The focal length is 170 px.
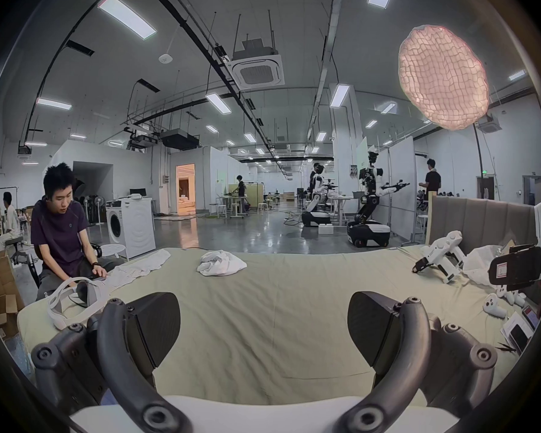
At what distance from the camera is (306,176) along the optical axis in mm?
7077

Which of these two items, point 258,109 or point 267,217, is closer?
point 267,217

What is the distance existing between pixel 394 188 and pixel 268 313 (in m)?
2.651

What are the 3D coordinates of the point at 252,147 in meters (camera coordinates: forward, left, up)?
(7.661, 0.844, 3.275)

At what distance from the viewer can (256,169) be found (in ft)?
24.692

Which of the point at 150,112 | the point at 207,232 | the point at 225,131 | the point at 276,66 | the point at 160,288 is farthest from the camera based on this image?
the point at 225,131

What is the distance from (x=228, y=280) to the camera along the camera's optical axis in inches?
27.40

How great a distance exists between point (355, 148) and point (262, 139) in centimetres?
405.7

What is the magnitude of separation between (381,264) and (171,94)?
7.191 metres

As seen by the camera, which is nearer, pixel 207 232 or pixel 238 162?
pixel 207 232

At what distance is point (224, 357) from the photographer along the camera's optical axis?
0.994ft

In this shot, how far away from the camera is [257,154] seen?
7690 millimetres

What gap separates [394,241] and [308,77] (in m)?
5.563

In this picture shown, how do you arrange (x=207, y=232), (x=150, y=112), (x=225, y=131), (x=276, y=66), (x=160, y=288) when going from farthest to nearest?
(x=225, y=131) → (x=150, y=112) → (x=207, y=232) → (x=276, y=66) → (x=160, y=288)

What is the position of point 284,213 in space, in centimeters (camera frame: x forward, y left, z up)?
(618.8, -49.4, 9.2)

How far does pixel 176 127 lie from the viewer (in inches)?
235.18

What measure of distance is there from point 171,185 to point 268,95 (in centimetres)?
569.8

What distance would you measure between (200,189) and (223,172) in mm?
1285

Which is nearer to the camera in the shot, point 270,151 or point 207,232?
point 207,232

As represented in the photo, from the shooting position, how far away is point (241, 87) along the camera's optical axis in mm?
3054

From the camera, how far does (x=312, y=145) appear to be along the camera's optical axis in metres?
7.062

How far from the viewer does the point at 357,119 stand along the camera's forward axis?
5.084 metres

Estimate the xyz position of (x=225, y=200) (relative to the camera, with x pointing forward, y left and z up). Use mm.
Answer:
(6522, 1734, 630)
